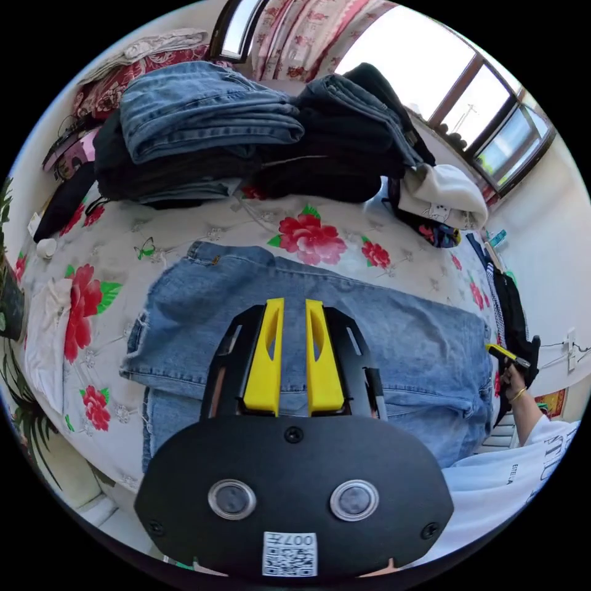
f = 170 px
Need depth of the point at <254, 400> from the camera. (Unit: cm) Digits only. 6.1
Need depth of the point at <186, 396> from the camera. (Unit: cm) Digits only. 19.1
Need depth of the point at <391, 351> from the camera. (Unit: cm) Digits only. 30.2
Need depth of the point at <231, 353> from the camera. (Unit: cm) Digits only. 7.9
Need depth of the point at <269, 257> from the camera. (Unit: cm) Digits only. 31.2
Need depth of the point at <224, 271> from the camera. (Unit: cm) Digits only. 28.1
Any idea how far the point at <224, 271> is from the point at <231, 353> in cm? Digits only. 23.5
